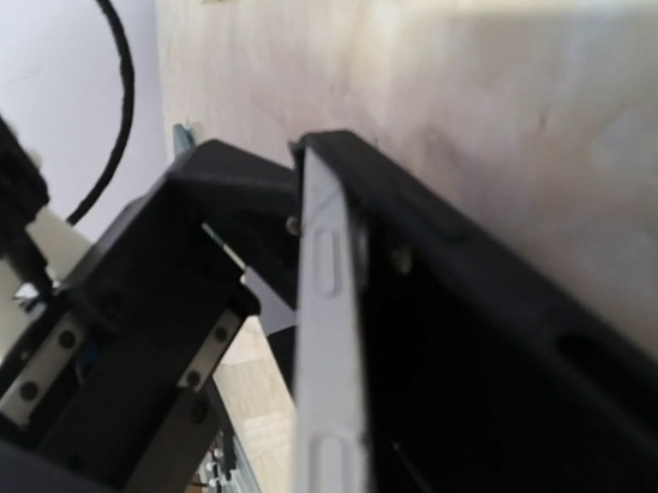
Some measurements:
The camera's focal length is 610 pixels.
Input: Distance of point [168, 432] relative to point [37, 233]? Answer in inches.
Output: 2.9
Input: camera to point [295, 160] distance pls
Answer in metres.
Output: 0.129
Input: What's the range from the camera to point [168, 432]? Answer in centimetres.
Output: 18.3
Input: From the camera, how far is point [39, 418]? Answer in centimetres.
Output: 16.6
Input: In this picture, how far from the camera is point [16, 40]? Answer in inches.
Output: 24.7
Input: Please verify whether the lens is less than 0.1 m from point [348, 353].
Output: Yes
